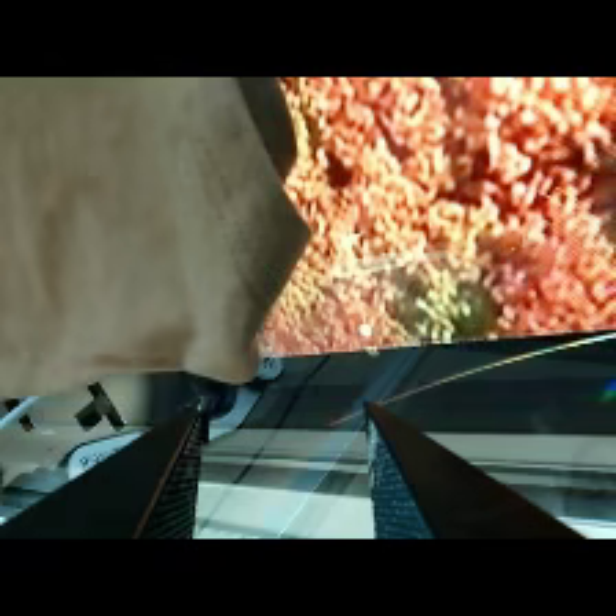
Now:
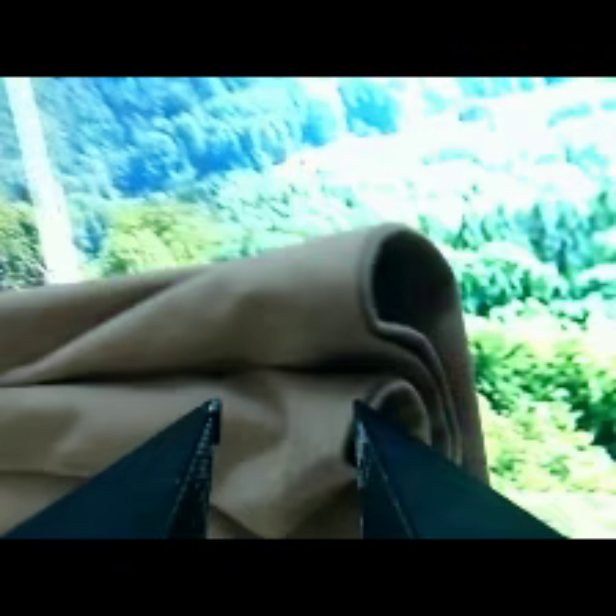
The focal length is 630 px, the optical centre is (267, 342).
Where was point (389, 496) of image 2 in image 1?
on the gripper
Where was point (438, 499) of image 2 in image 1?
on the gripper
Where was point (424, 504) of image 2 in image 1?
on the gripper
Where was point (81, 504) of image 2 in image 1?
on the gripper
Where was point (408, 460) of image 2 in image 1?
on the gripper
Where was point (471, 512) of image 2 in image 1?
on the gripper
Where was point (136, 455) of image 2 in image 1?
on the gripper
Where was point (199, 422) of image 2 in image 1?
on the gripper
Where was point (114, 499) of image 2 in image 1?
on the gripper
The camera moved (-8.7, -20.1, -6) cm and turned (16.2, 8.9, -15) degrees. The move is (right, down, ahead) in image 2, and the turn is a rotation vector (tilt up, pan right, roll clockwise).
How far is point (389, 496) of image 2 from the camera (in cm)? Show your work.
Match in image 1: it moves with the camera, so can't triangulate
Depth ≈ 12.5 cm
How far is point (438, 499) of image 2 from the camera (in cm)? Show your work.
Match in image 1: it moves with the camera, so can't triangulate
Depth ≈ 10.9 cm
